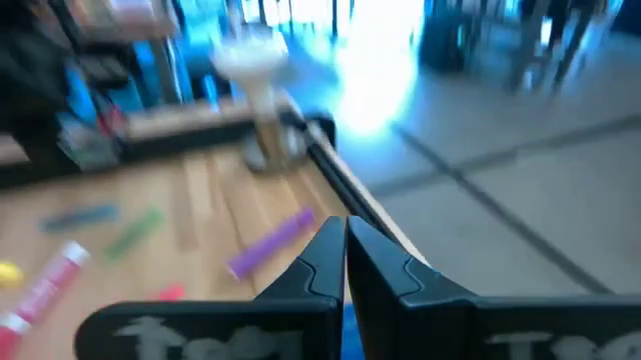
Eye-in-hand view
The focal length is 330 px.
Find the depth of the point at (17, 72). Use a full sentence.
The distance from the camera to the point at (17, 72) comes out to 286 millimetres.
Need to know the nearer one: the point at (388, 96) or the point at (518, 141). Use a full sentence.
Of the point at (518, 141) and the point at (388, 96), the one nearer the lens is the point at (518, 141).
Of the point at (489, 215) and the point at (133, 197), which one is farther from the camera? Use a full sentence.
Of the pair the point at (133, 197) and the point at (489, 215), the one farther out is the point at (489, 215).
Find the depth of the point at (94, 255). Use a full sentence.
The photo places the point at (94, 255) at a depth of 366 millimetres.
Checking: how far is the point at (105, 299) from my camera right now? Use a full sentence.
The point at (105, 299) appears at a camera distance of 321 millimetres.
